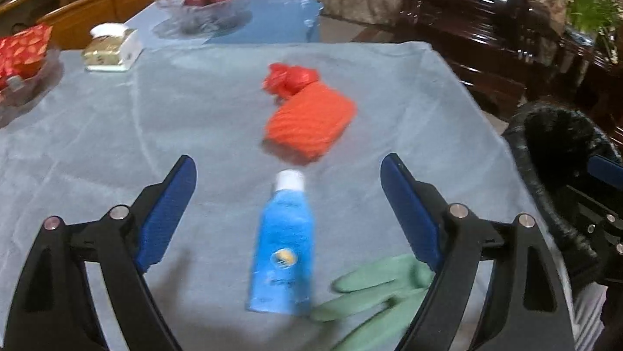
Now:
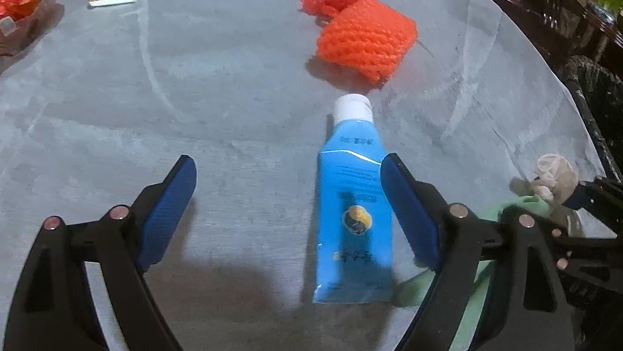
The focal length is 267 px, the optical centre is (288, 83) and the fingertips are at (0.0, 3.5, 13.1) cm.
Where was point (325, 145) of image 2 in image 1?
[266, 207]
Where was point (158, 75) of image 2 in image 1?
[148, 146]
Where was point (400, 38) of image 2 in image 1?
[333, 123]
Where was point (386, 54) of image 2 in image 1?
[318, 138]
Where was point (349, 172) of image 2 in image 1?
[282, 226]
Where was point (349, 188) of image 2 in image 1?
[281, 237]
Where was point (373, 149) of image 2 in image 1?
[300, 211]
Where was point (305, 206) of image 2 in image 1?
[251, 248]
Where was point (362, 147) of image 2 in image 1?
[292, 209]
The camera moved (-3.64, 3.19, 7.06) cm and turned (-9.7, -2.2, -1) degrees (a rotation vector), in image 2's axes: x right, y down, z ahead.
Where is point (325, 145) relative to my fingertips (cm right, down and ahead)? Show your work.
Match in image 1: (266, 207)
Lens distortion: too large to triangulate
Depth ≈ 16.6 cm
Right of the camera = (x − centre x) × depth ÷ focal length = (325 − 288) × 16.6 ÷ 267 = 2.3 cm
Down from the camera = (y − centre y) × depth ÷ focal length = (145 − 83) × 16.6 ÷ 267 = 3.9 cm
From the fingertips = (right, down, depth) − fingertips = (2.3, 3.9, 16.6) − (0.0, 3.5, 13.1) = (2.3, 0.4, 3.5) cm
If I closed now, would that point be between the fingertips? no
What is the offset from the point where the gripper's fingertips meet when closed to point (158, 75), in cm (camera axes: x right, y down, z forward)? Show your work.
Match in image 1: (148, 146)
Lens distortion: too large to triangulate
Depth ≈ 24.0 cm
Right of the camera ≈ -12.7 cm
Down from the camera ≈ -0.8 cm
From the fingertips = (right, down, depth) − fingertips = (-12.7, -0.8, 24.0) − (0.0, 3.5, 13.1) = (-12.7, -4.3, 10.9) cm
If I closed now, would that point be between the fingertips? no
